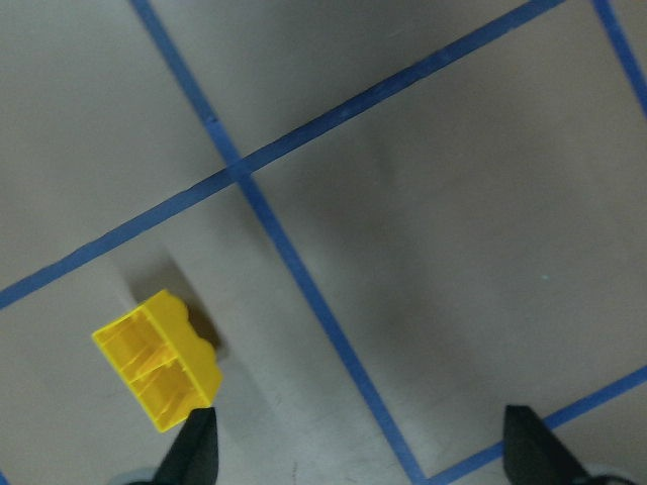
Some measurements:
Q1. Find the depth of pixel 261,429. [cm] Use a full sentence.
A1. Pixel 261,429 appears at a camera distance of 30.1cm.

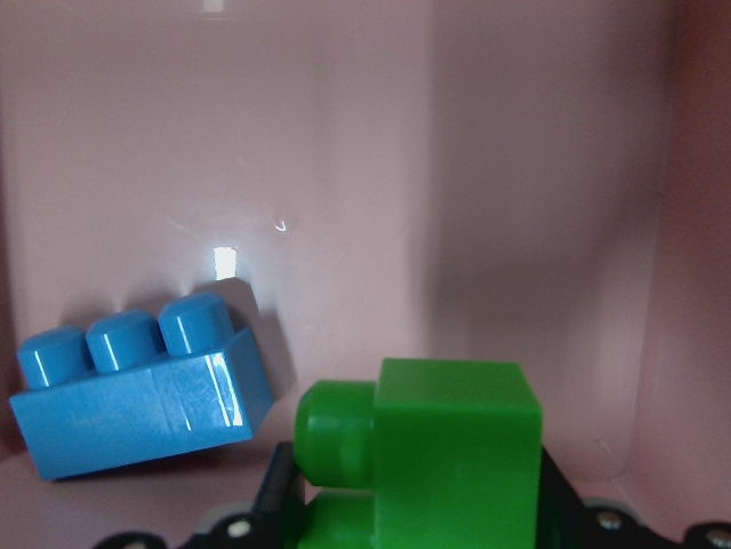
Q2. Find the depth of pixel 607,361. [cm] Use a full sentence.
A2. Pixel 607,361 appears at a camera distance of 22.6cm.

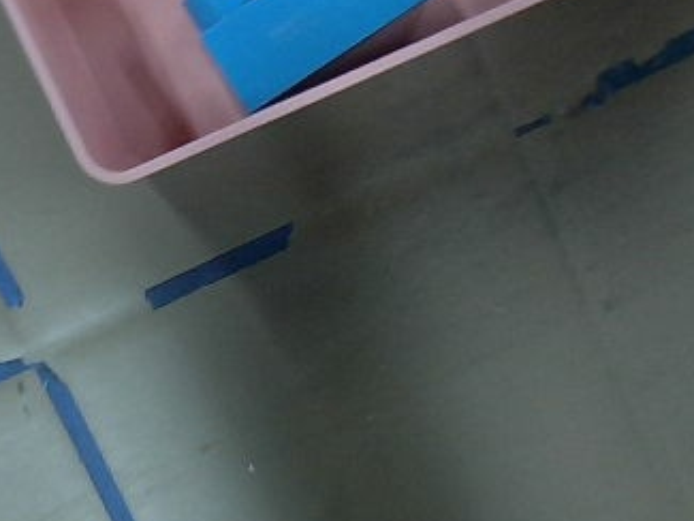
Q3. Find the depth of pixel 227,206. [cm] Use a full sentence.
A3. Pixel 227,206 appears at a camera distance of 45.4cm.

